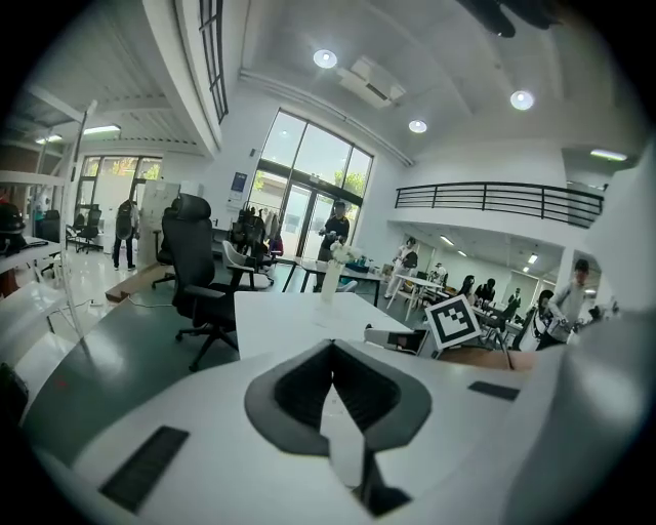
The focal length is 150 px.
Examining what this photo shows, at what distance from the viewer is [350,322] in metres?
0.585

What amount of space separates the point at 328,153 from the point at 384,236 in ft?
10.246

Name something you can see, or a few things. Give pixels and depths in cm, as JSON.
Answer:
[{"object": "black office chair", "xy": [195, 266], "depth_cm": 81.9}]

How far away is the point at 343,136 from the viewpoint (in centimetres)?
376.2

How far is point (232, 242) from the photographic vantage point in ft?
10.185

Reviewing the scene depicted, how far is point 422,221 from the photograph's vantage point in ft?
12.824

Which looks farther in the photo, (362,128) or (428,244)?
(428,244)

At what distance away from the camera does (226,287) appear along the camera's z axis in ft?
3.706

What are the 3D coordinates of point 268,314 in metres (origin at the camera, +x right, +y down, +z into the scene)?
(-0.211, 0.174, 0.508)

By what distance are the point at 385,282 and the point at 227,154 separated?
17.954 feet

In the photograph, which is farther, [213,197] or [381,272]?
[381,272]

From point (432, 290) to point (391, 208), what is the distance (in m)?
2.975

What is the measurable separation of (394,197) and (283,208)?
3.649 m

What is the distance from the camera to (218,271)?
2.555 m

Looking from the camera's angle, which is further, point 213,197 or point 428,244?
point 428,244

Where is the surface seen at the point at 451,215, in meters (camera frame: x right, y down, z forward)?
(3.148, -1.255, 3.234)

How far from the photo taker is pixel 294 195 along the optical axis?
3.756m

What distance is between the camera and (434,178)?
12.019ft
